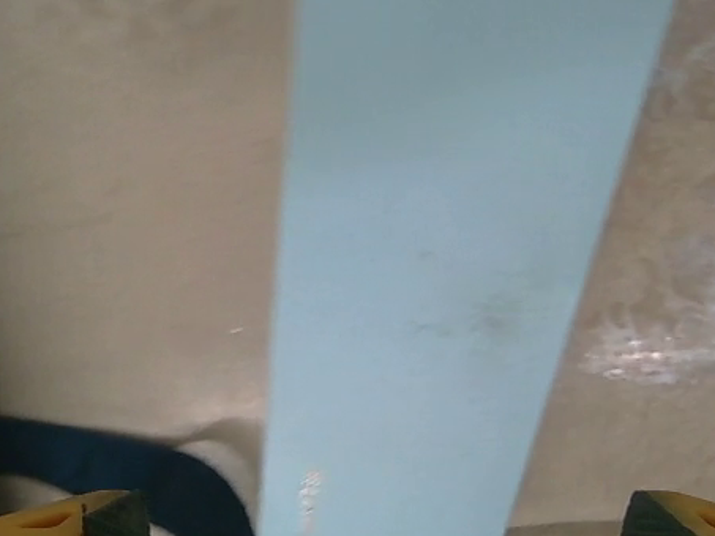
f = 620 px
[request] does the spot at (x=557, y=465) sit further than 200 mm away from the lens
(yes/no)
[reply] No.
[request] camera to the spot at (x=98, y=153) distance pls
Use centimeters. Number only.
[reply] 15.9
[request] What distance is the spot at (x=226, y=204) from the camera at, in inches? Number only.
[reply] 6.2
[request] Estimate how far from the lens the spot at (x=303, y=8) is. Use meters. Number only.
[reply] 0.113
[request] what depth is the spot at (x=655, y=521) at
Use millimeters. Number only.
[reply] 81
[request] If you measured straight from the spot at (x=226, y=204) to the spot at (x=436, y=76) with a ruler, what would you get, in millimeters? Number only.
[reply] 68
